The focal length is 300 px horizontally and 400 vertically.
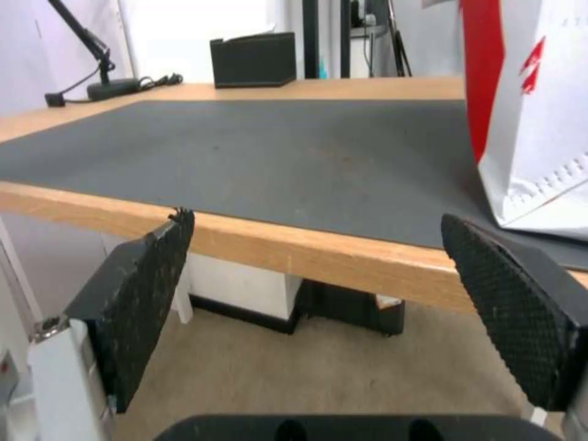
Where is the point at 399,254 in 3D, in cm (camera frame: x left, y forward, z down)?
(-7.6, 22.0, 1.9)

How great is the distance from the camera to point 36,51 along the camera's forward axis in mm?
1054

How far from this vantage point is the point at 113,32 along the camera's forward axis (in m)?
0.990

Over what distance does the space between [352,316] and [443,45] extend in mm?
2195

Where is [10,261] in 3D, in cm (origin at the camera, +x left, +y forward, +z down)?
(88.6, 91.5, 9.8)

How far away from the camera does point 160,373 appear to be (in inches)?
45.44

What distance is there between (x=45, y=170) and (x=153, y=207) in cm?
23.0

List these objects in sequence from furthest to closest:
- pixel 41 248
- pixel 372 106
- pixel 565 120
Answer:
pixel 41 248 > pixel 372 106 > pixel 565 120

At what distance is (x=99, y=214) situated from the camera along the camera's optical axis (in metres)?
0.329

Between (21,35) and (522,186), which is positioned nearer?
(522,186)

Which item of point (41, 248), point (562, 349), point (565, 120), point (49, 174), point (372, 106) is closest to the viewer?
point (562, 349)

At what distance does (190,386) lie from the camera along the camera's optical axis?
3.616 feet

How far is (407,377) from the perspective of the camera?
1.031m

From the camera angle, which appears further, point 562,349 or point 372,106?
point 372,106

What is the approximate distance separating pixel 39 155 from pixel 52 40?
89.5 cm

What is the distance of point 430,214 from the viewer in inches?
9.79

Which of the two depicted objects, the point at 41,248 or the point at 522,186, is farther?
the point at 41,248

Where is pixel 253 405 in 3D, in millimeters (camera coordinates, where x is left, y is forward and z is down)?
(148, 1019, 479)

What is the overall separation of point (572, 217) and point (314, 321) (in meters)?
1.115

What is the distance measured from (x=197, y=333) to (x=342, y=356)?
0.621 metres

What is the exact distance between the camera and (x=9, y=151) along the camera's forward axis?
48.7cm

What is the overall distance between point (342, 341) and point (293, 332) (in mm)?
201

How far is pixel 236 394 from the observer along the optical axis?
3.471 feet
